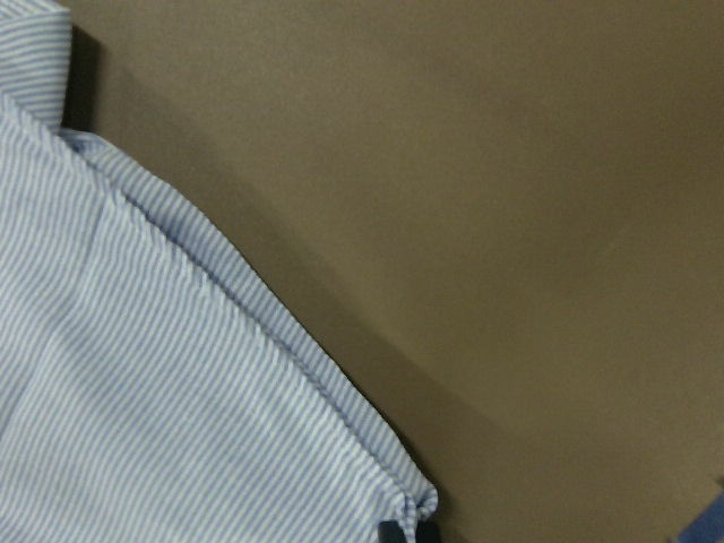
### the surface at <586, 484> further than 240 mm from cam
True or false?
false

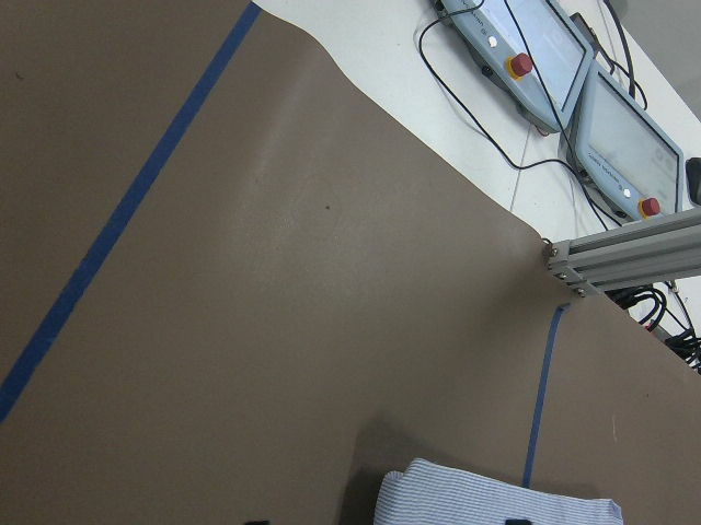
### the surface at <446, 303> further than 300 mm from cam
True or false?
true

